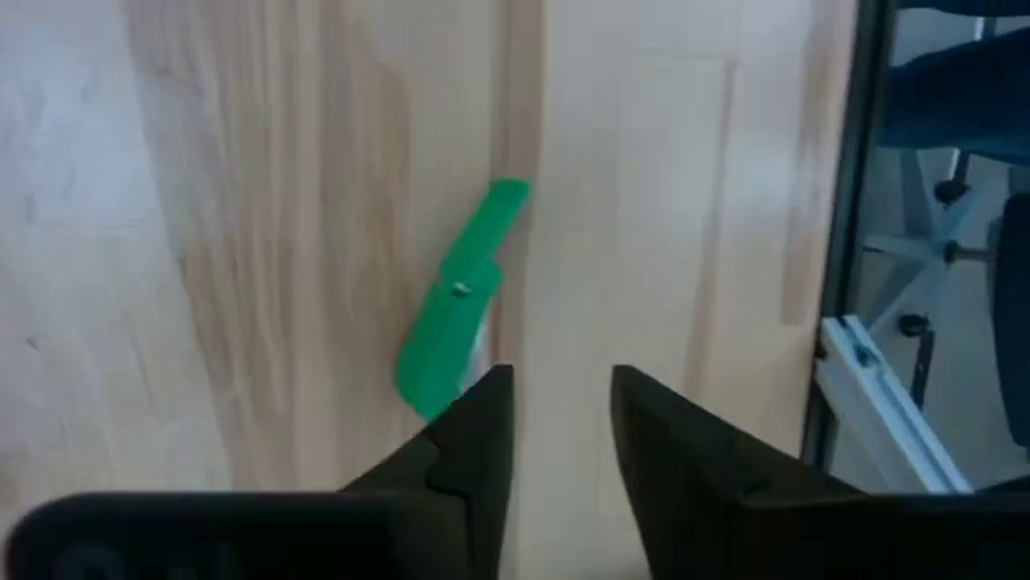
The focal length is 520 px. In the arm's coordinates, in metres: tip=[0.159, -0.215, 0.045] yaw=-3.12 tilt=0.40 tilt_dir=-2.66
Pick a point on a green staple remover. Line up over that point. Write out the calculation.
Green staple remover: pixel (438, 347)
Where the gripper would land: (485, 326)
Gap right in the picture ≈ -0.018 m
Gap up in the picture ≈ -0.002 m
Picture right, in the arm's axes = (cos(yaw), sin(yaw)) = (cos(-3.12), sin(-3.12)) = (-1.000, -0.022)
Picture up, in the arm's axes = (-sin(yaw), cos(yaw)) = (0.022, -1.000)
Move = gap right * picture right + gap up * picture up = -0.018 * (-1.000, -0.022) + (-0.002) * (0.022, -1.000) = (0.018, 0.002) m
Goal = tip + move = (0.159, -0.215) + (0.018, 0.002) = (0.177, -0.213) m
Length of the move = sqrt(0.018^2 + 0.002^2) = 0.018 m
Lined up already (within 0.02 m)? 0.018 < 0.02, so yes
